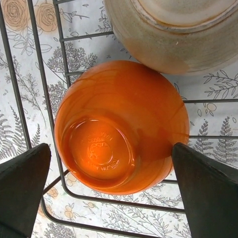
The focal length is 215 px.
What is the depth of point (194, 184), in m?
0.109
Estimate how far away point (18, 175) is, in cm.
10.0
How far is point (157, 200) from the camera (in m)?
0.237
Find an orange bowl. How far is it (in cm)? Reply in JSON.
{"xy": [120, 126], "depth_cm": 13.8}
